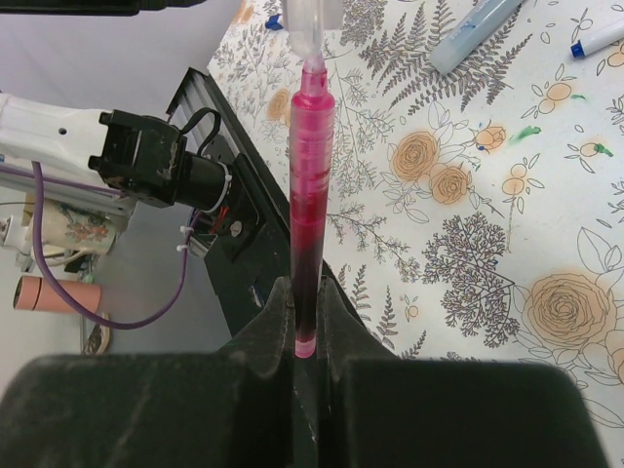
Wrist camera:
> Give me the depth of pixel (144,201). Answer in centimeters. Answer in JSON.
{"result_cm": 41.9}
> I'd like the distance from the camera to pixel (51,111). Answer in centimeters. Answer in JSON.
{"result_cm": 35.0}
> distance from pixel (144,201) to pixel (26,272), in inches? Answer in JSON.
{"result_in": 43.8}
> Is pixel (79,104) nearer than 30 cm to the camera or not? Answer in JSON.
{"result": false}
